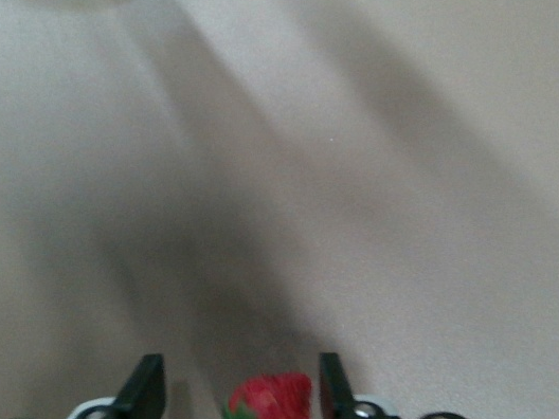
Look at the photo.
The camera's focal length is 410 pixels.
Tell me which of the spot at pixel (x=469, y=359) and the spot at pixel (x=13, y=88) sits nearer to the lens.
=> the spot at pixel (x=469, y=359)
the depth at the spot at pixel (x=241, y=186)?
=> ~178 millimetres
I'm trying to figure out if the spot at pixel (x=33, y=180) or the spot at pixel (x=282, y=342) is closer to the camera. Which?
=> the spot at pixel (x=282, y=342)
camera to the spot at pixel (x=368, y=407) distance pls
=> ~112 millimetres
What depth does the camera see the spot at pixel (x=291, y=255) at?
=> ~168 millimetres
